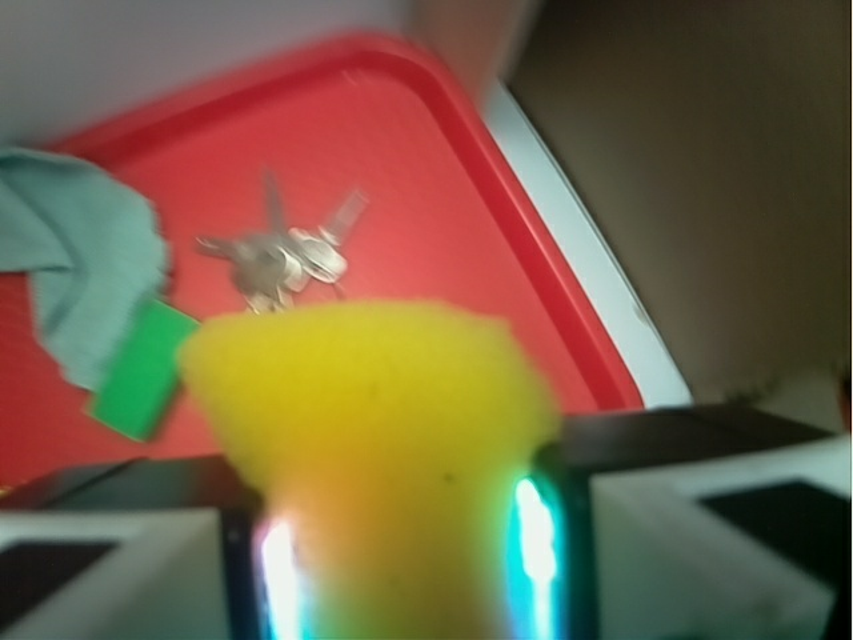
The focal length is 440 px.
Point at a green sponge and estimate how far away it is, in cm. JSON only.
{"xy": [137, 387], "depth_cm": 20.1}
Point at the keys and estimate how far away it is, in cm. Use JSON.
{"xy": [277, 258], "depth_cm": 23.2}
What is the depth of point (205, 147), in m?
0.24
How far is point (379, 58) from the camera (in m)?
0.26
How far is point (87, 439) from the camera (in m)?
0.20
